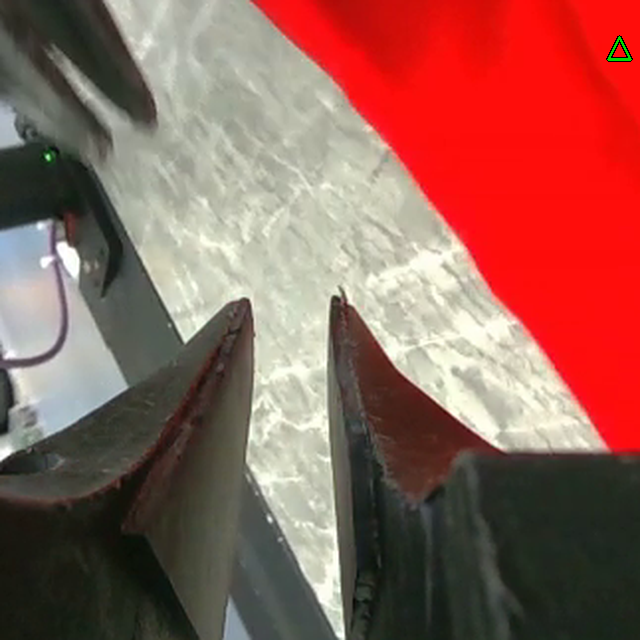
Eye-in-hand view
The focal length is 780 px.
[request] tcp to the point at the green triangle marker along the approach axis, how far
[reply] 64mm.
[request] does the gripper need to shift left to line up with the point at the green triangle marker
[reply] no
